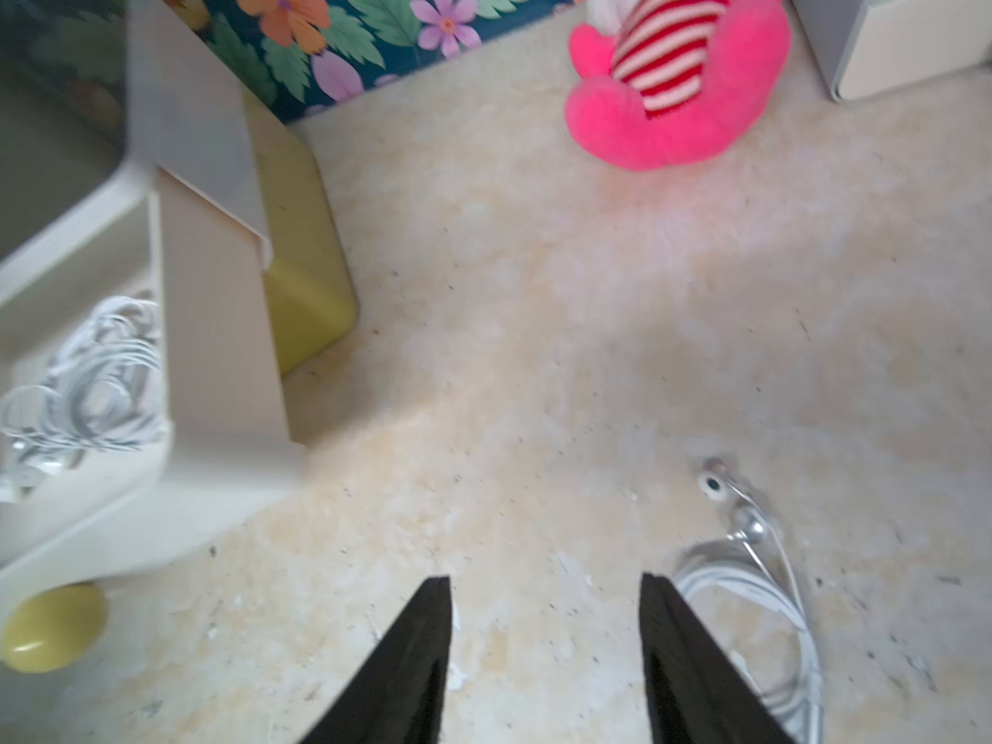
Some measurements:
Query: the yellow knob less than 4 in from the end effector fingertips
Reply YES or NO.
Result: NO
